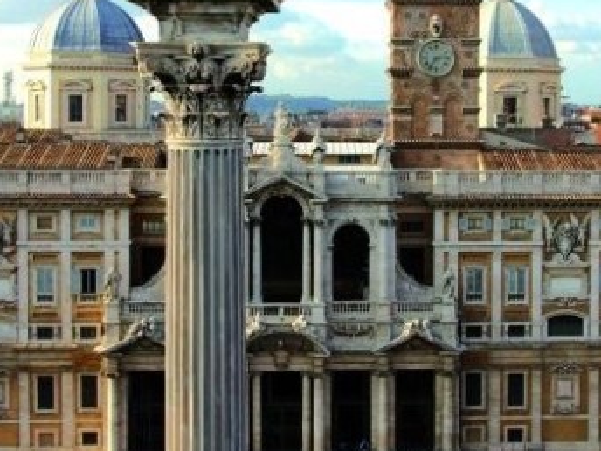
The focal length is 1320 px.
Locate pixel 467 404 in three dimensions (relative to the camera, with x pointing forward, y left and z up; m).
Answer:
(59.27, -7.50, -8.04)

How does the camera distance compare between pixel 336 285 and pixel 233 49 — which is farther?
pixel 336 285

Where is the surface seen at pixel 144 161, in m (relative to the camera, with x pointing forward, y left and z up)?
(63.32, 7.48, 3.06)

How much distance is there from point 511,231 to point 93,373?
19.5 meters

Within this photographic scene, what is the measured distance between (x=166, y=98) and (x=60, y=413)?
136 ft

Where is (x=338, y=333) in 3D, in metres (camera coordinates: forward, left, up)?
(57.21, -1.63, -4.65)

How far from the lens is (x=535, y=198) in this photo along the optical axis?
2280 inches

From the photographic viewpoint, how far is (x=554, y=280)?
58571mm

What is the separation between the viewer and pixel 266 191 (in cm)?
5735

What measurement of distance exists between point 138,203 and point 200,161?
130ft

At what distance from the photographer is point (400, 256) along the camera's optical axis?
59872mm

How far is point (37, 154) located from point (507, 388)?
2422cm

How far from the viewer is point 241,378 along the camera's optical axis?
65.5 ft

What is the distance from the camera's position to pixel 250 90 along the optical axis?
20.2 metres

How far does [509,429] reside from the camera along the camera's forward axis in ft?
195

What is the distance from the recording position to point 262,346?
56.7 meters

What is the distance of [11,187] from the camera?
57954 millimetres

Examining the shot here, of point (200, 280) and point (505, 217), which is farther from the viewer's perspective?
point (505, 217)

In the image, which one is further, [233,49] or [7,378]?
[7,378]

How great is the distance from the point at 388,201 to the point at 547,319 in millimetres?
8990

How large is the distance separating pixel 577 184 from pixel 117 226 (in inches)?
804
